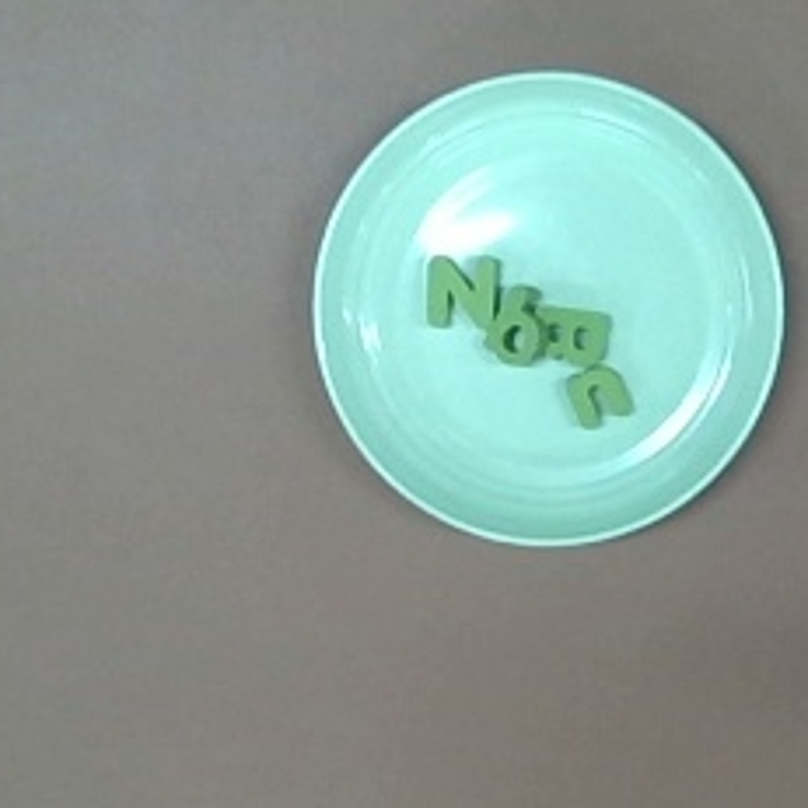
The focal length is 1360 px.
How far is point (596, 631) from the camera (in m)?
0.623
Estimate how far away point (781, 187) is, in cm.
58.7
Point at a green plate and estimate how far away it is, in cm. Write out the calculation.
Position in the image: (477, 390)
Opposite edges: (549, 75), (549, 543)
Apparent size = 543 - 75 = 468 px
True size: about 19.8 cm
Distance = focal length * true size / apparent size = 1360 * 19.8 / 468 = 57.5 cm
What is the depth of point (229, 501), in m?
0.618
